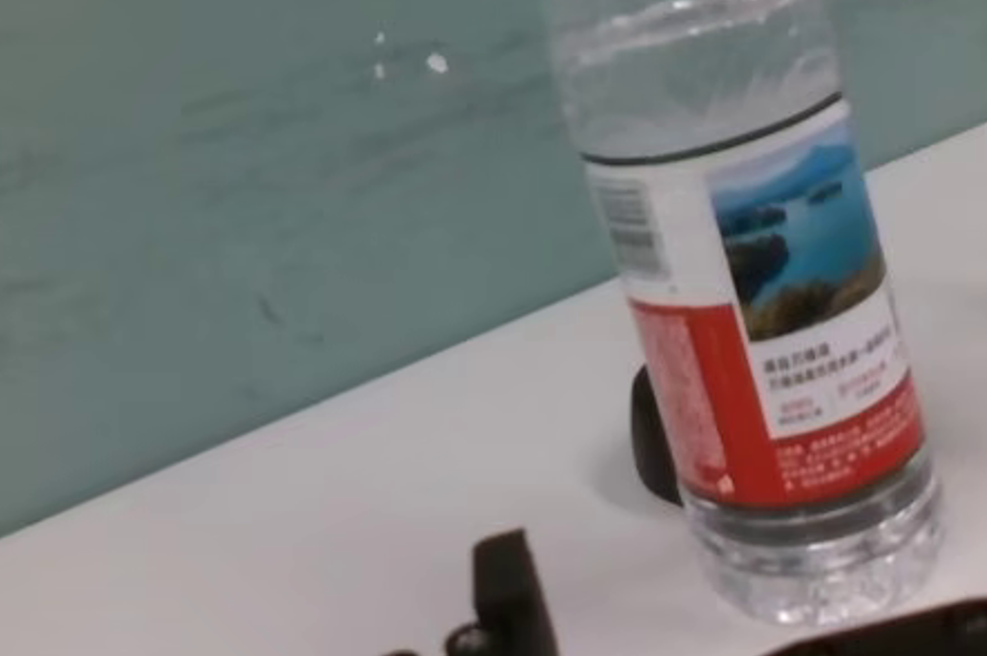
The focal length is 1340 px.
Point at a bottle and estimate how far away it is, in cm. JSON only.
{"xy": [693, 43], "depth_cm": 28.7}
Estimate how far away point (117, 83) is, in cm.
54.0
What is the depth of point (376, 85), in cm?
58.0
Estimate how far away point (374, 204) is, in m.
0.589
